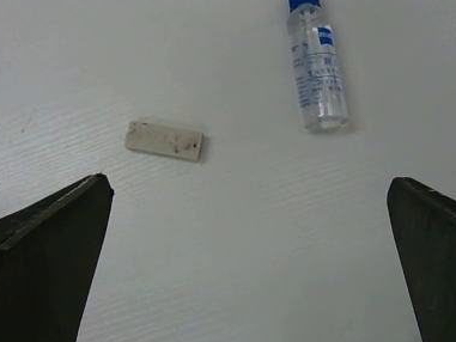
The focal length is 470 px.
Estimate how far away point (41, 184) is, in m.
0.34
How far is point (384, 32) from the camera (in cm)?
36.0
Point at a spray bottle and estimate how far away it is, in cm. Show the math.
Pixel: (317, 69)
Edge pixels: (290, 50), (334, 41)
Size in pixels = sqrt((334 - 290)^2 + (50 - 41)^2) = 45 px
True size ≈ 3.3 cm
Depth = focal length * true size / size in pixels = 470 * 3.3 / 45 = 34.5 cm
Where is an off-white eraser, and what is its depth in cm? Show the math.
Pixel: (165, 140)
Edge pixels: (127, 134), (201, 147)
Size in pixels = sqrt((201 - 127)^2 + (147 - 134)^2) = 75 px
True size ≈ 5.5 cm
Depth = focal length * true size / size in pixels = 470 * 5.5 / 75 = 34.5 cm
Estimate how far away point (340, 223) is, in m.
0.33
